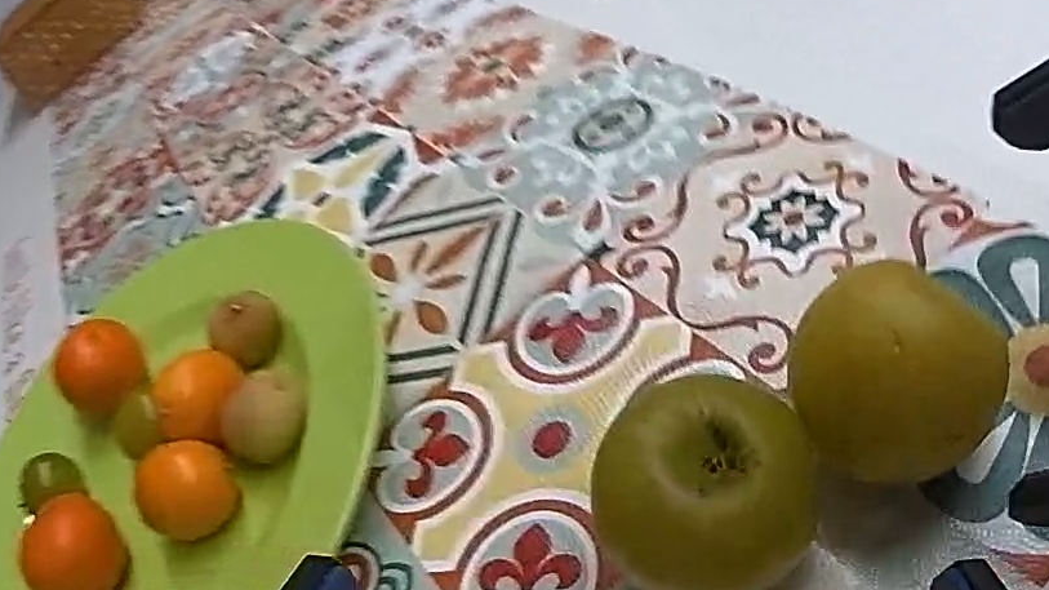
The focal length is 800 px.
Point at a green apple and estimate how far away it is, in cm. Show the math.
Position in the image: (705, 474)
Opposite edges: (591, 491), (816, 491)
Span in the image = 816 - 591 = 225 px
Physical span ≈ 4.5 cm
Distance from the camera = focal length * physical span / span in the image = 800 * 4.5 / 225 = 16.0 cm
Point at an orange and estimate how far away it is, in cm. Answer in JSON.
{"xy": [189, 491], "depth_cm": 20.8}
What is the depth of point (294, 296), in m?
0.263
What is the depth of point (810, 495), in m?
0.157
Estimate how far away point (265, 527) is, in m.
0.216
